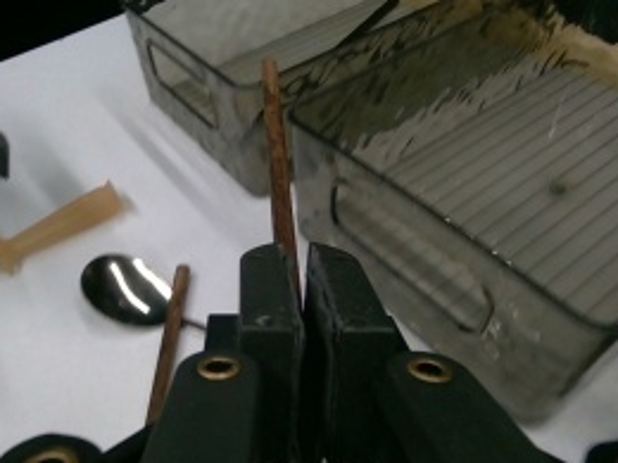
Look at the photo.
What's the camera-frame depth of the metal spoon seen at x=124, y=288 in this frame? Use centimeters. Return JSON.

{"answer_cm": 26}

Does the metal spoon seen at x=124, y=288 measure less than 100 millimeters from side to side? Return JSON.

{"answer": true}

